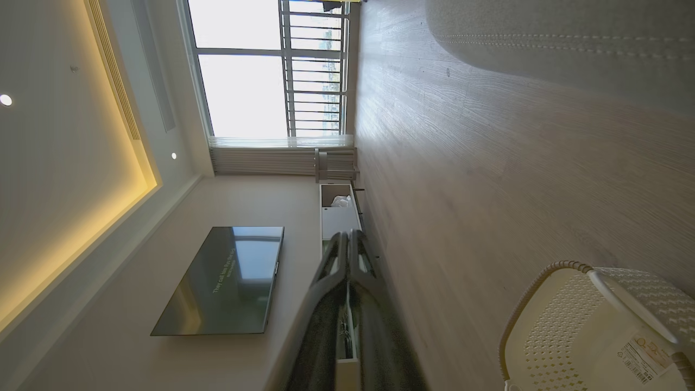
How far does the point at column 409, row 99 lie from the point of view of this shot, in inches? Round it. 56 in
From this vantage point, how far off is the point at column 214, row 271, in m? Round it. 2.12 m
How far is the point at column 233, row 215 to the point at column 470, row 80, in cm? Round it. 262 cm
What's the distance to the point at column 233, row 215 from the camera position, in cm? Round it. 285 cm
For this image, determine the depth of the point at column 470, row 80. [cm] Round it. 86 cm
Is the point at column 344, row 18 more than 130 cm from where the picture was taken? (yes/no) yes
